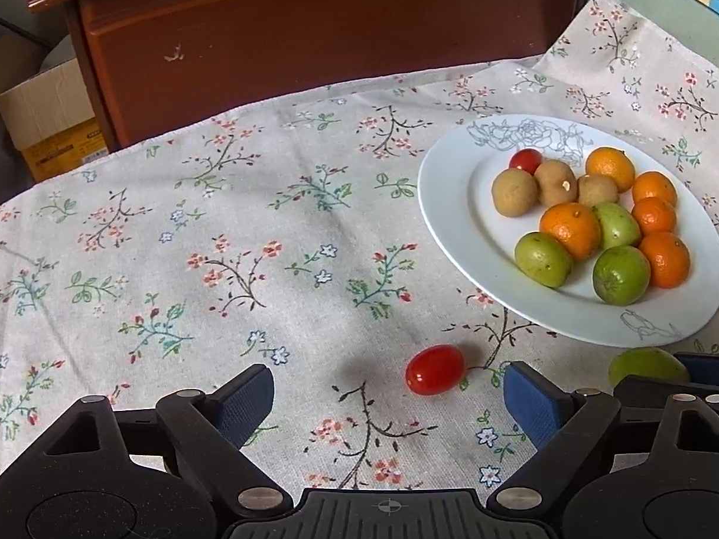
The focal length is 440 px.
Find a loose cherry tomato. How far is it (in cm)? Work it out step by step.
Position in the image: (434, 369)
Opposite edges: (404, 380), (465, 360)
Span in the image = sqrt((465 - 404)**2 + (380 - 360)**2) = 64 px
Actual span ~ 2.7 cm
Distance from the camera = focal length * actual span / span in the image = 440 * 2.7 / 64 = 18.6 cm
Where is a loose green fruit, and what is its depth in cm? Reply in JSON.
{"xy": [647, 365], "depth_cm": 15.0}
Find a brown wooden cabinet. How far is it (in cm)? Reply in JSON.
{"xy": [330, 3], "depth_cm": 28.2}
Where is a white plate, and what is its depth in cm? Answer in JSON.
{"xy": [449, 222], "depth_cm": 23.0}
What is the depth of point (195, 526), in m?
0.052
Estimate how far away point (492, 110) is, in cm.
34.1
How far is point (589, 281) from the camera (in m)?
0.216
